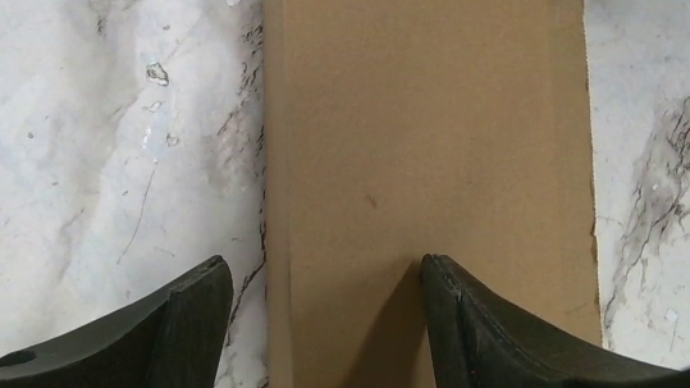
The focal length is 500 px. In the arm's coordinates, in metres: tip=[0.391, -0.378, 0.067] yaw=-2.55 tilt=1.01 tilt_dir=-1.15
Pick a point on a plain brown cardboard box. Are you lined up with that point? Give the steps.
Plain brown cardboard box: at (426, 132)
Spot straight below the gripper: (326, 266)
Gap right in the picture ≈ 0.030 m
Gap up in the picture ≈ 0.040 m
Picture right, in the arm's axes = (cos(yaw), sin(yaw)) = (cos(-2.55), sin(-2.55)) = (-0.830, -0.558)
Picture up, in the arm's axes = (-sin(yaw), cos(yaw)) = (0.558, -0.830)
Move = gap right · picture right + gap up · picture up = 0.030 · (-0.830, -0.558) + 0.040 · (0.558, -0.830) = (-0.003, -0.050) m
Goal = tip + move = (0.391, -0.378) + (-0.003, -0.050) = (0.388, -0.428) m
Distance to move = √((-0.003)² + (-0.050)²) = 0.050 m
Lined up (within 0.02 m)? 0.050 ≥ 0.02, so no
